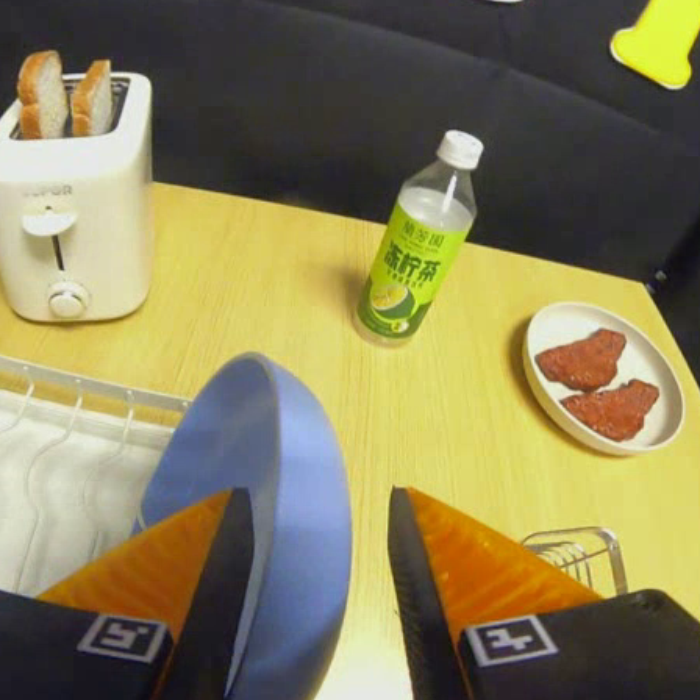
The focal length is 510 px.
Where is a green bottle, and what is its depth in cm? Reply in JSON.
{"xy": [430, 224], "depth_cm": 34.1}
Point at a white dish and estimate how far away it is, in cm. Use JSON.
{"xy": [563, 325], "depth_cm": 48.5}
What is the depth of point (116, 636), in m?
0.060
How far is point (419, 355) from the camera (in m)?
0.433
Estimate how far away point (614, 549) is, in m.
0.301
